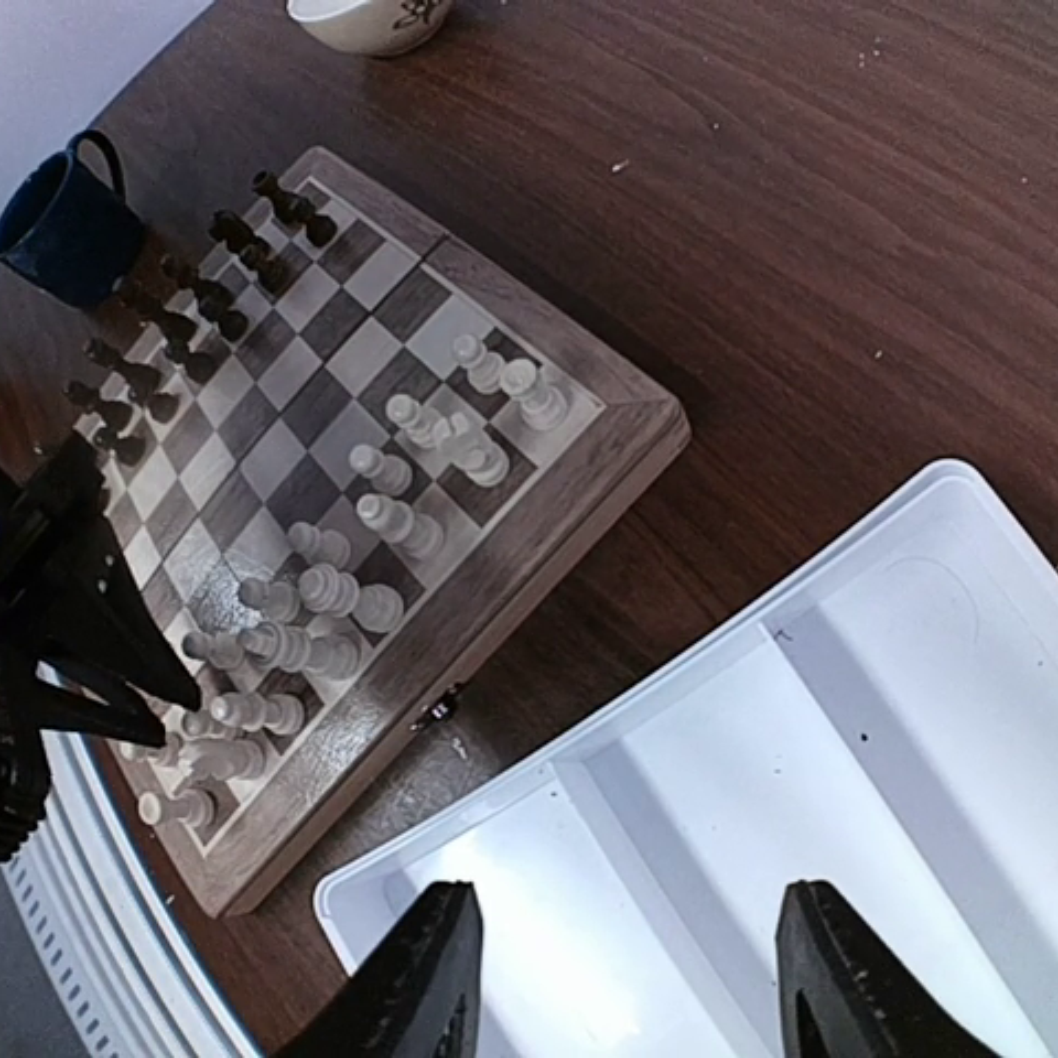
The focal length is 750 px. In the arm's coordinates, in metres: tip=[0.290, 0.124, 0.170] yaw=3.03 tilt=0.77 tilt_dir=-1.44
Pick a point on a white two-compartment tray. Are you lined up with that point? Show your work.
White two-compartment tray: at (911, 728)
Where the gripper would land if it went straight down: (738, 831)
Gap right in the image: about 0.060 m
Gap up in the image: about 0.031 m
Image right, in the arm's axes = (cos(yaw), sin(yaw)) = (cos(3.03), sin(3.03)) = (-0.994, 0.111)
Image up, in the arm's axes = (-sin(yaw), cos(yaw)) = (-0.111, -0.994)
Move = gap right * image right + gap up * image up = 0.060 * (-0.994, 0.111) + 0.031 * (-0.111, -0.994) = (-0.063, -0.024) m
Goal = tip + move = (0.290, 0.124) + (-0.063, -0.024) = (0.227, 0.100) m
Distance to move = sqrt((-0.063)^2 + (-0.024)^2) = 0.067 m
Lined up (within 0.02 m)? 0.067 >= 0.02, so no
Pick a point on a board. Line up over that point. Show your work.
Board: at (373, 309)
Where the gripper would land if it went straight down: (738, 831)
Gap right in the image: about -0.145 m
Gap up in the image: about 0.216 m
Image right, in the arm's axes = (cos(yaw), sin(yaw)) = (cos(3.03), sin(3.03)) = (-0.994, 0.111)
Image up, in the arm's axes = (-sin(yaw), cos(yaw)) = (-0.111, -0.994)
Move = gap right * image right + gap up * image up = -0.145 * (-0.994, 0.111) + 0.216 * (-0.111, -0.994) = (0.120, -0.231) m
Goal = tip + move = (0.290, 0.124) + (0.120, -0.231) = (0.410, -0.107) m
Distance to move = sqrt(0.120^2 + (-0.231)^2) = 0.260 m
Already lined up (within 0.02 m)? 0.260 >= 0.02, so no
